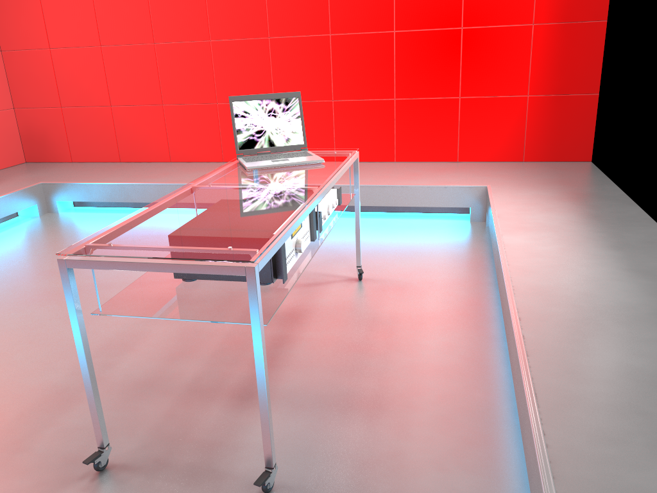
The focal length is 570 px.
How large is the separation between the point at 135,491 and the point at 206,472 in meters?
0.20

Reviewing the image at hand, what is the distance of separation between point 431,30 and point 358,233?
84.3 inches

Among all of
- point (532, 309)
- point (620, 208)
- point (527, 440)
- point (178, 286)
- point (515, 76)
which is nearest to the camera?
point (527, 440)

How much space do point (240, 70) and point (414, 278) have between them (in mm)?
2610

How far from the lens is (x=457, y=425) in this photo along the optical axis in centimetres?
184

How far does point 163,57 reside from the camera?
4769mm

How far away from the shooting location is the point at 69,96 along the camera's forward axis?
5.07 m

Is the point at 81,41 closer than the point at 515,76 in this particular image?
No

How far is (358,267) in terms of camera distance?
9.79 ft

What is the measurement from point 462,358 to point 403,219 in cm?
187

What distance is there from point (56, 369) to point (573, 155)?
3798mm

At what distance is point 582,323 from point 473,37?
2.93 m

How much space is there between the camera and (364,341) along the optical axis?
2378 mm

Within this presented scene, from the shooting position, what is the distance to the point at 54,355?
2.38m

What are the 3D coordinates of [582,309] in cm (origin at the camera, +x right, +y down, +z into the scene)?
(90, 22, 203)

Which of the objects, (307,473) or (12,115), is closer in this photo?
(307,473)

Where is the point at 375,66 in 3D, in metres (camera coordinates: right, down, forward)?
(0.37, -1.40, 4.43)

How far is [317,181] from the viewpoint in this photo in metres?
2.14

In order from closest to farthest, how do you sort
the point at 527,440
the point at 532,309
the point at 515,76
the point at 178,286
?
the point at 527,440
the point at 178,286
the point at 532,309
the point at 515,76

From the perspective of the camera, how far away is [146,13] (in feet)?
15.3

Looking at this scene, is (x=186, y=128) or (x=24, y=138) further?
(x=24, y=138)

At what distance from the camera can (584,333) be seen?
6.10 ft

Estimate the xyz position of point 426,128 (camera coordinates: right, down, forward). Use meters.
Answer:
(0.78, -0.94, 4.51)
